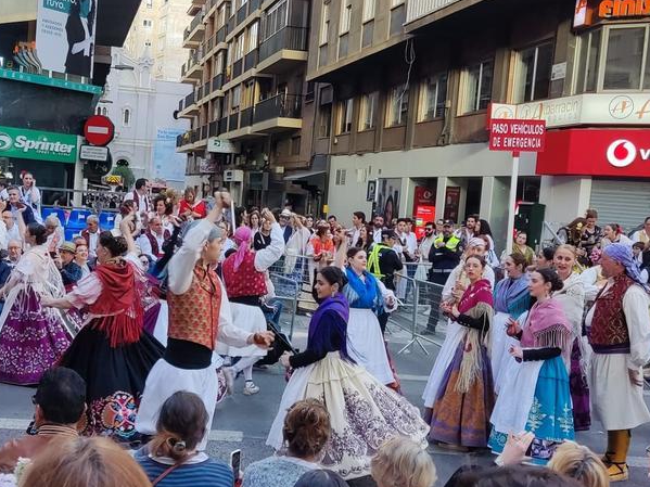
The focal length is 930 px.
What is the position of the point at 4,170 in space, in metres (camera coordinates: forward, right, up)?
(23.58, -8.33, 1.90)

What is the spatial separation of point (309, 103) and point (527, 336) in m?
32.7

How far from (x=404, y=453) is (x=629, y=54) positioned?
17.5m

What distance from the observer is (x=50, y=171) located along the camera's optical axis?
25.1 metres

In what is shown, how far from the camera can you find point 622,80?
65.6 feet

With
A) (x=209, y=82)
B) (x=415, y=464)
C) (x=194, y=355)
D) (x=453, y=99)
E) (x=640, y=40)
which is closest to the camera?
(x=415, y=464)

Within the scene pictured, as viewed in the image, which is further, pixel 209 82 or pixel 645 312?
pixel 209 82

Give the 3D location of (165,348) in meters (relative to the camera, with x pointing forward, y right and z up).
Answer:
(7.17, -1.24, -0.82)

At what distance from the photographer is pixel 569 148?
19961mm

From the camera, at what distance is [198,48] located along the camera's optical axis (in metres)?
69.8

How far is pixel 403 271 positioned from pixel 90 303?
9.46 m

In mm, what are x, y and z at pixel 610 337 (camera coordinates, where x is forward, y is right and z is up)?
(7923, 2310, -773)

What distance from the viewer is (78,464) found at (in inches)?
73.2

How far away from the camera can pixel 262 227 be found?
15720mm

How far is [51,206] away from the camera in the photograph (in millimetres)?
18434

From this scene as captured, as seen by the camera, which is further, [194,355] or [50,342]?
[50,342]

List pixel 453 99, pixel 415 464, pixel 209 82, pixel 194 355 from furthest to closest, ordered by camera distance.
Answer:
pixel 209 82
pixel 453 99
pixel 194 355
pixel 415 464

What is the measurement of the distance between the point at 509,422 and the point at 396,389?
2.03 m

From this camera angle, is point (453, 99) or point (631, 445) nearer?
point (631, 445)

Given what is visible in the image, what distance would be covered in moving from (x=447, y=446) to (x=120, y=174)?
52.1 m

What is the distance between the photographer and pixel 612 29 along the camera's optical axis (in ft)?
65.2

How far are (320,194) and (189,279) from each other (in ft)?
101

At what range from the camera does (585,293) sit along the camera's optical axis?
10081 mm
